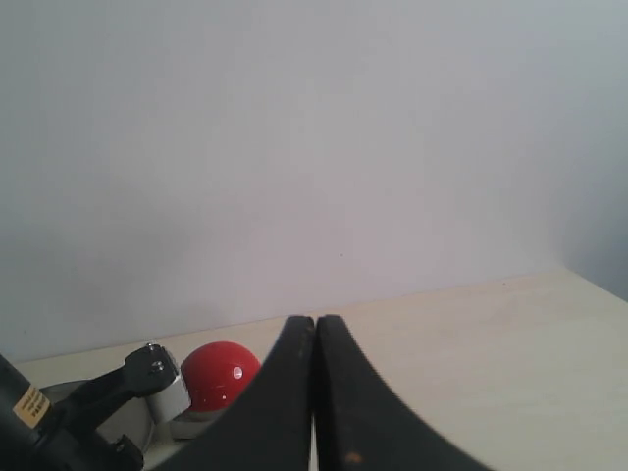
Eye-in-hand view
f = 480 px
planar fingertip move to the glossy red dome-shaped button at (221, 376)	Left by 8.5 cm, then down by 23.9 cm.
